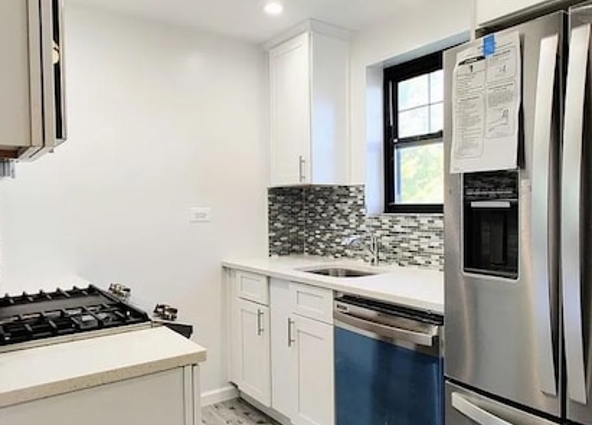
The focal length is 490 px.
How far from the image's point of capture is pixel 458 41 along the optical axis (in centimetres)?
266

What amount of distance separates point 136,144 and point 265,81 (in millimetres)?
1048

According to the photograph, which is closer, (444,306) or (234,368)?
(444,306)

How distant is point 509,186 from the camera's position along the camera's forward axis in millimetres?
1404

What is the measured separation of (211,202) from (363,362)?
1.67m

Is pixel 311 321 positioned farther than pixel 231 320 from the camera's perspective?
No

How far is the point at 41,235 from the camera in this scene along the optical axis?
9.14 ft

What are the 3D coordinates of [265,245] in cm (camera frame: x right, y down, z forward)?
(-21, 25, 360)

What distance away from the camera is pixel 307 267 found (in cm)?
306

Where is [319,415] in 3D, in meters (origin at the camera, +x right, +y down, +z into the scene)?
(0.12, 1.04, 2.47)

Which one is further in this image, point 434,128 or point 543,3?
point 434,128

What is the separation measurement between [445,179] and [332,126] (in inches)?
65.8

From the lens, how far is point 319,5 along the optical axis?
2852 millimetres

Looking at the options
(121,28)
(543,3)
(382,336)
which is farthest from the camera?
(121,28)

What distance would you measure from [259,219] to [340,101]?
100cm

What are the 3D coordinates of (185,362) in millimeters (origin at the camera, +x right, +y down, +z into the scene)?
(-280, 382, 1255)

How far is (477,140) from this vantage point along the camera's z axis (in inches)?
57.8

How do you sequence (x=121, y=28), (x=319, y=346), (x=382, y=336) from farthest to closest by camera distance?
1. (x=121, y=28)
2. (x=319, y=346)
3. (x=382, y=336)

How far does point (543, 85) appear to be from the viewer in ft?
4.19

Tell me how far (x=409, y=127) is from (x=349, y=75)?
0.56 m

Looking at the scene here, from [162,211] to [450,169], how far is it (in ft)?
6.86

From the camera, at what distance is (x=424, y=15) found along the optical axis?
2775 millimetres

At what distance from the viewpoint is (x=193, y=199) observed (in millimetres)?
3302
